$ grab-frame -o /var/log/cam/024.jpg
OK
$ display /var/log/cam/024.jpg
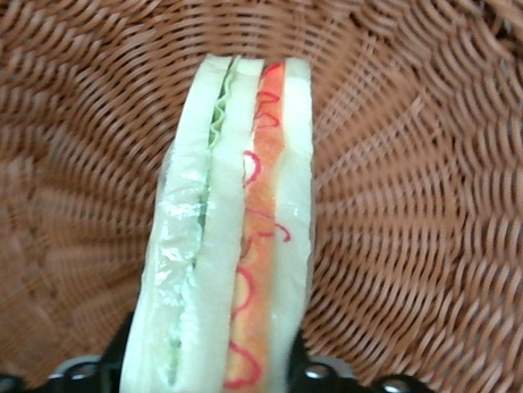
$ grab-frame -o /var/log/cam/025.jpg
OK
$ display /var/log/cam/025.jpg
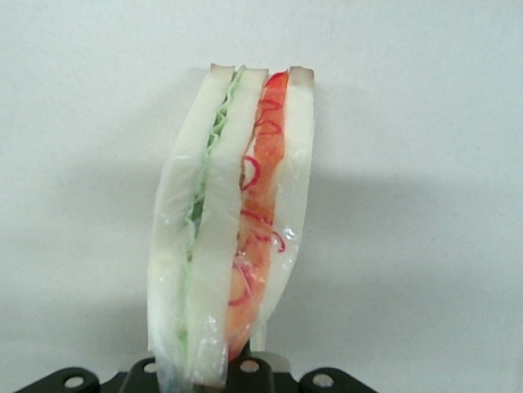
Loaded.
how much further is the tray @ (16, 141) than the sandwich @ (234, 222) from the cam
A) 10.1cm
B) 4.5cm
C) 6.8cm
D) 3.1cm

C)

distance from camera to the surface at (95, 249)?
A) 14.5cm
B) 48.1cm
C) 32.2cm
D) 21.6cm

D)

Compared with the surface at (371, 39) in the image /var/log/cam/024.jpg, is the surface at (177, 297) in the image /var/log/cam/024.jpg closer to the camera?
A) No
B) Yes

B)

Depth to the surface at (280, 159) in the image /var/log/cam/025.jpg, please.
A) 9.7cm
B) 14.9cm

B)

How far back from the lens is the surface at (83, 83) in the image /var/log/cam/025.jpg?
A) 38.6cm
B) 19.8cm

B)

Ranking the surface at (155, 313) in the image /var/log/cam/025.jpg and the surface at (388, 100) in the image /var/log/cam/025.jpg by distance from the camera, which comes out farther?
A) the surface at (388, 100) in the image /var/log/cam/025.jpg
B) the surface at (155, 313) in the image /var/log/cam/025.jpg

A)

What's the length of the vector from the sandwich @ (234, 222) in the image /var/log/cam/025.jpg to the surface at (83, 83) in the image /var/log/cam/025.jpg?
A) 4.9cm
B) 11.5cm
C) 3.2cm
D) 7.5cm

B)

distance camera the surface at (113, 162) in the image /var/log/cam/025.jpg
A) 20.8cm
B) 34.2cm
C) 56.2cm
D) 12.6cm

A)

